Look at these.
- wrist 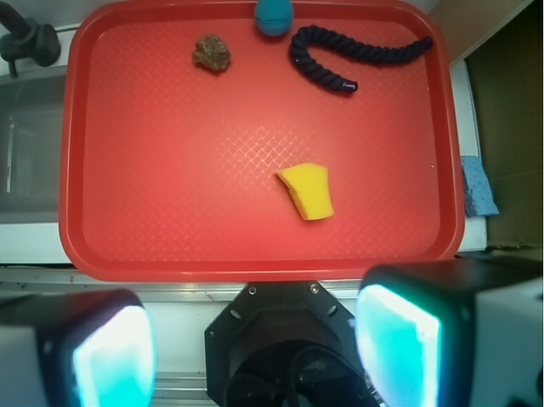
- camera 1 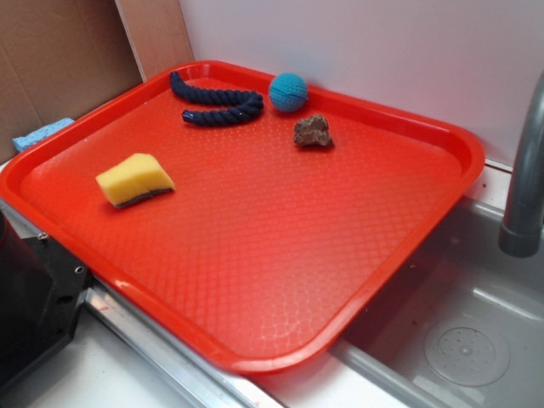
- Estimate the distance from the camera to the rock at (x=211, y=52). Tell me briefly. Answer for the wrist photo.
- 0.274 metres.
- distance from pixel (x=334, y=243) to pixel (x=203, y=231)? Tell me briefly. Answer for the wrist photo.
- About 0.134 metres apart.
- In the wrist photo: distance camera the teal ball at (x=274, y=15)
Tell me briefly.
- About 0.267 metres from the camera.
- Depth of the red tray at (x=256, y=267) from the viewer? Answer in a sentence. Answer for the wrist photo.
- The red tray at (x=256, y=267) sits about 0.275 metres away.
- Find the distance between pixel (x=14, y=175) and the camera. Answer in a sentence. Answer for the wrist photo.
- Its depth is about 0.290 metres.
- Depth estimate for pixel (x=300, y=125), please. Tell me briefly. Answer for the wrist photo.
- 0.292 metres, roughly.
